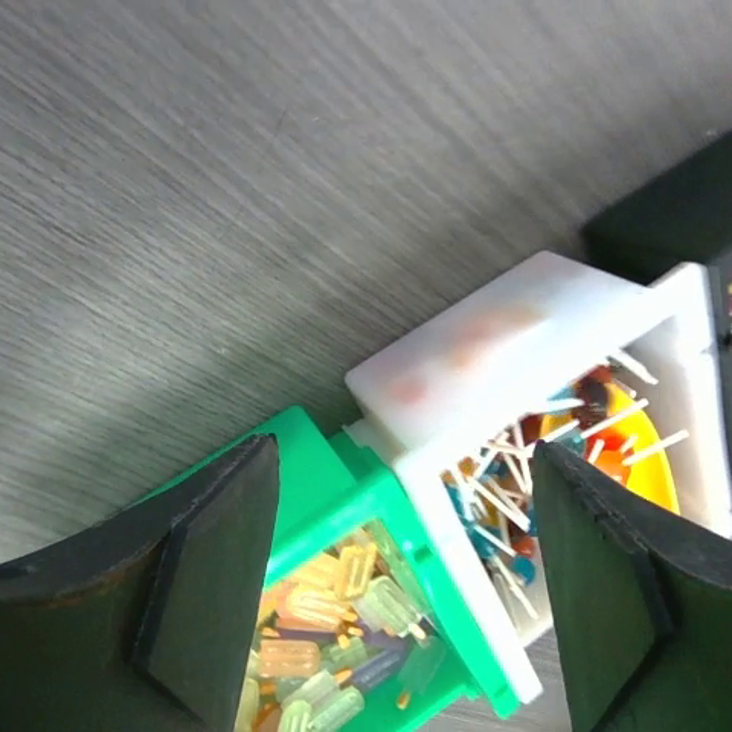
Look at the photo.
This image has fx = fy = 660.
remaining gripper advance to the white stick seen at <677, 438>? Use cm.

6.6

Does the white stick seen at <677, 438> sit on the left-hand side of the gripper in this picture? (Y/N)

N

